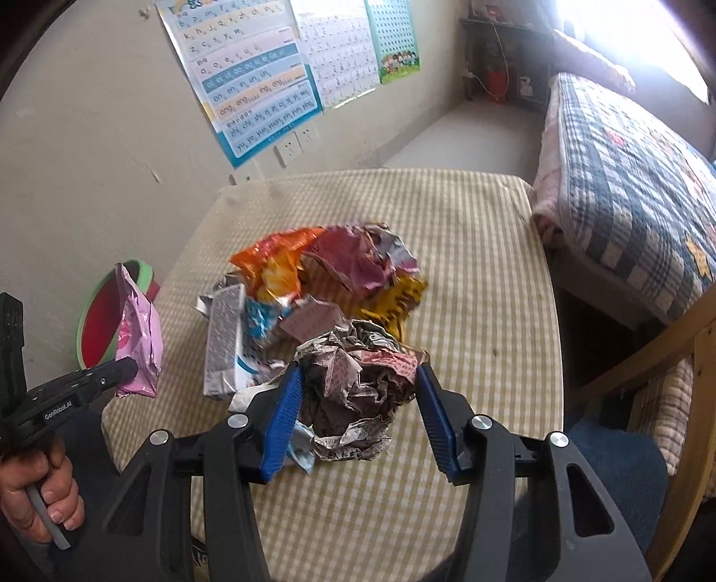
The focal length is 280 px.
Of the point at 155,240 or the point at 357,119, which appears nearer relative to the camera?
the point at 155,240

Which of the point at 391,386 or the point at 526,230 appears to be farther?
the point at 526,230

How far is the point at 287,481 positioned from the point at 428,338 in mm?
180

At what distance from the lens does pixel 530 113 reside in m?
1.40

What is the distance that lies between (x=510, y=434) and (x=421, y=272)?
22.9 cm

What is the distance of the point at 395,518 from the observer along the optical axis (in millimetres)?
165

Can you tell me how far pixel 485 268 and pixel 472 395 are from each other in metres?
0.14

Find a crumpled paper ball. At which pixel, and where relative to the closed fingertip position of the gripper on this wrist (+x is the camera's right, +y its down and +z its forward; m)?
(358, 381), offset (-0.001, -0.005, -0.021)

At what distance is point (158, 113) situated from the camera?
1.288 ft

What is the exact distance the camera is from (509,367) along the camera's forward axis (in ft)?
0.69

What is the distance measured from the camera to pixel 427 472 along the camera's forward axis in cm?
18.2

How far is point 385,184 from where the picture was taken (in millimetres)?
377

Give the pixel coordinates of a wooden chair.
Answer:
(671, 358)

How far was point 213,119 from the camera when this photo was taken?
20.59 inches

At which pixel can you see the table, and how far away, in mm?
(470, 278), 268 mm

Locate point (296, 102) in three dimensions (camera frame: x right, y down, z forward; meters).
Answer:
(-0.197, -0.634, 0.691)

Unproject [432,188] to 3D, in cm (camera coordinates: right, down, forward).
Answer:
(10.4, -15.8, 35.0)

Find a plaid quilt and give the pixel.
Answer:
(627,179)

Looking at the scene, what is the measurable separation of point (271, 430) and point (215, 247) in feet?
1.26

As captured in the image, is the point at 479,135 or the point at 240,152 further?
the point at 479,135

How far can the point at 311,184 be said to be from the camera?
0.41m
